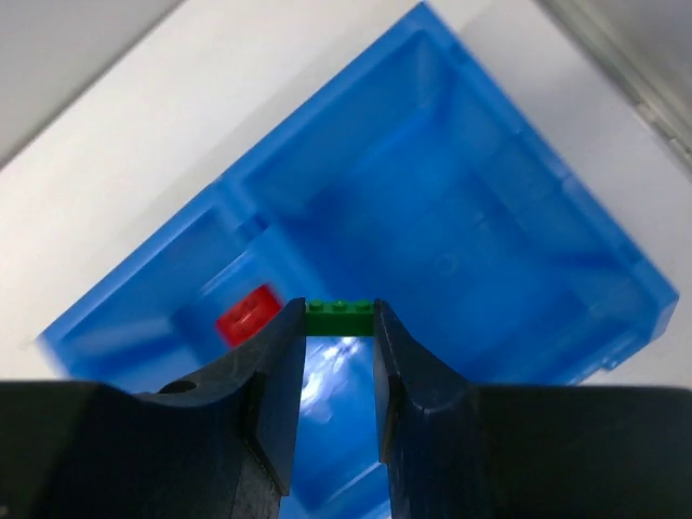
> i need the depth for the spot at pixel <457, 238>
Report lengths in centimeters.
33.1
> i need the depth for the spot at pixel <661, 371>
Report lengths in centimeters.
31.0
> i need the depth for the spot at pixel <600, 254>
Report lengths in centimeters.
23.1
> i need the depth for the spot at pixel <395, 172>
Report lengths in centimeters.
33.9
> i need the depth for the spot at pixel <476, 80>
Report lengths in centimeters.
22.5
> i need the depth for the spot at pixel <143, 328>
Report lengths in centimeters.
32.9
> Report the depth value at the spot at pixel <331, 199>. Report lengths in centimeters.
34.4
